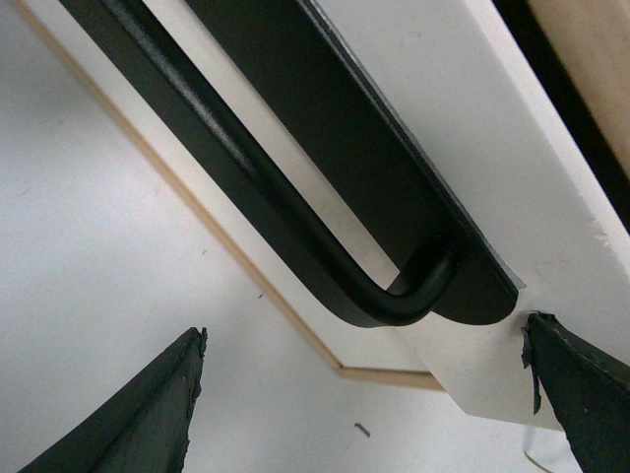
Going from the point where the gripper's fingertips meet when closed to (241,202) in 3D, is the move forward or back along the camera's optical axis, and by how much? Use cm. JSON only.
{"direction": "back", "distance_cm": 2.0}

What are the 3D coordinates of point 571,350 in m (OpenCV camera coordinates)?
(0.055, 0.023, 0.083)

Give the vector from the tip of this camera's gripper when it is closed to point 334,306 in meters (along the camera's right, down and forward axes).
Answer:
(-0.004, -0.008, -0.014)

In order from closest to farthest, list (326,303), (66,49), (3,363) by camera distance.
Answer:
(326,303), (3,363), (66,49)

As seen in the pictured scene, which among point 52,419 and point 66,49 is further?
point 66,49

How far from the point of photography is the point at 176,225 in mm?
232

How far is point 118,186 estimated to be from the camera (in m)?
0.220

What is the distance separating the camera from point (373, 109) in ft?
0.265

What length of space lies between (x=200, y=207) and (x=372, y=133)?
16.9cm

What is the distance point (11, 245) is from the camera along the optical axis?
18.9 cm

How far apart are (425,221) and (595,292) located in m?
0.041

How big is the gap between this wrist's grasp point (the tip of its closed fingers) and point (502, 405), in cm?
7.7

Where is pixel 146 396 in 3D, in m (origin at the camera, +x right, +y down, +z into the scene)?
(-0.033, 0.030, 0.075)

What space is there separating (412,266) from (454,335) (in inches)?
1.63

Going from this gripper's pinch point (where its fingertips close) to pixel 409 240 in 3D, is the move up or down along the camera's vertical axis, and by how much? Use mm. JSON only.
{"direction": "up", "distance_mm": 23}

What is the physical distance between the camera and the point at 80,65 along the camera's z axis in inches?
8.26

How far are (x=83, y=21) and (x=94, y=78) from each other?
162 millimetres

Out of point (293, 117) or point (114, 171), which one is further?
point (114, 171)

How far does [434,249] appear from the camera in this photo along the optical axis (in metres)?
0.097

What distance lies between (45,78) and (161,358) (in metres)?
0.206

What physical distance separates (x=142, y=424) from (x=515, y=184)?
87 mm

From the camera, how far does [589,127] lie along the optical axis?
7.9cm

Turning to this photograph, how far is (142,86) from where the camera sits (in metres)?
0.075

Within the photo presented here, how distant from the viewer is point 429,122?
8.3cm

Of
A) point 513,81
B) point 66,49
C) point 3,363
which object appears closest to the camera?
point 513,81

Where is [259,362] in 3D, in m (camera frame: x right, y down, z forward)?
(-0.034, 0.074, 0.240)

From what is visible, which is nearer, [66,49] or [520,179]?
[520,179]
